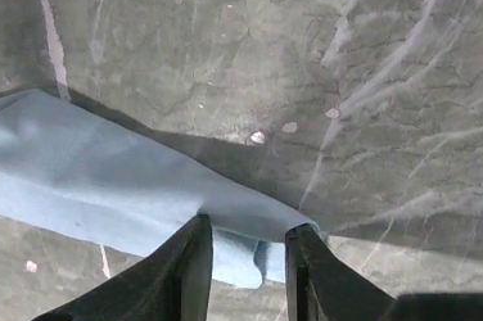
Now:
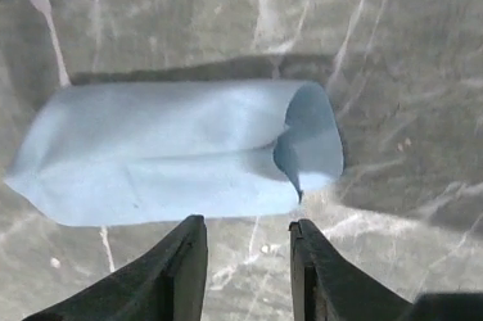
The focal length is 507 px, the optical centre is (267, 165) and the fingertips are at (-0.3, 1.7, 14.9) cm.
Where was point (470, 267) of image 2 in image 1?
out of view
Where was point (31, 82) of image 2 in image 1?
[7, 47]
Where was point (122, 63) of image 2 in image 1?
[134, 17]
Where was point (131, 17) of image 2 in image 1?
out of view
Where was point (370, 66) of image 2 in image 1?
[470, 9]
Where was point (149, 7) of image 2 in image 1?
out of view
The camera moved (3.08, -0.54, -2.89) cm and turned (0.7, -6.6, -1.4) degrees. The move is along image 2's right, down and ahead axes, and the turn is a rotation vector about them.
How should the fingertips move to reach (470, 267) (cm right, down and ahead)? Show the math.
In image 1: out of view, so can't triangulate
Estimated depth ≈ 14.6 cm
Right of the camera = (x - centre x) × depth / focal length = (470 - 267) × 14.6 / 507 = 5.8 cm
Down from the camera = (y - centre y) × depth / focal length = (267 - 165) × 14.6 / 507 = 2.9 cm
Offset = (right, down, depth) - fingertips = (5.8, 2.9, 14.6) - (-0.3, 1.7, 14.9) = (6.1, 1.2, -0.3) cm
Between the fingers? no
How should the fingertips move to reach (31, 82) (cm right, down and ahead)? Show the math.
In image 1: (7, 47)
Lens distortion: small
With the camera's turn undone = (7, 47) rotated by (-0.7, 6.6, 1.4) degrees = (80, 54)
Shift in x = 80 - 31 = 49 px
Pixels from centre = 80 - 267 = -187 px
Depth = (focal length × move right - pixels from centre × move ahead) / shift = (507 × 3.08 - (-187) × (-2.89)) / 49 = (1561.56 - 540.43) / 49 = 1021.13 / 49 = 20.8 cm
Right of the camera = (x - centre x) × depth / focal length = (31 - 267) × 20.8 / 507 = -9.7 cm
Down from the camera = (y - centre y) × depth / focal length = (82 - 165) × 20.8 / 507 = -3.4 cm
Offset = (right, down, depth) - fingertips = (-9.7, -3.4, 20.8) - (-0.3, 1.7, 14.9) = (-9.4, -5.1, 5.9) cm
Between the fingers? no
